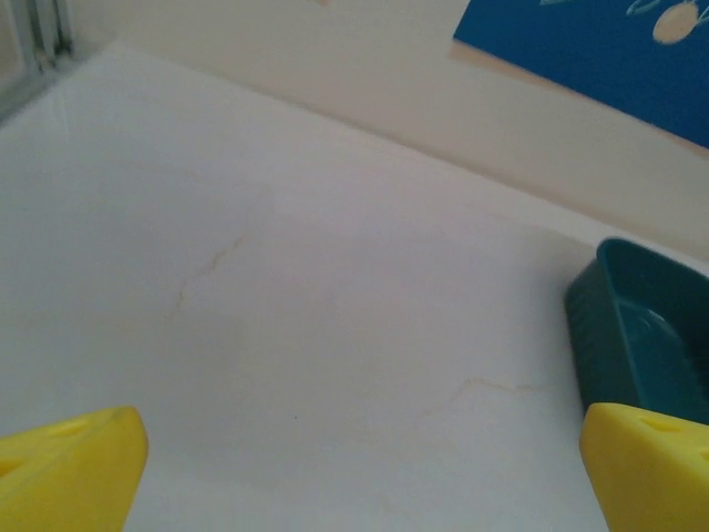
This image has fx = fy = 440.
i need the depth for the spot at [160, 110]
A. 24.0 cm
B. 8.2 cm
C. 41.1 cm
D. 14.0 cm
C.

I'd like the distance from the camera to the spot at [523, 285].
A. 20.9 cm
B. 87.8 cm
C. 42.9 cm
C.

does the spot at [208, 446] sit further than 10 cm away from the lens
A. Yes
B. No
A.

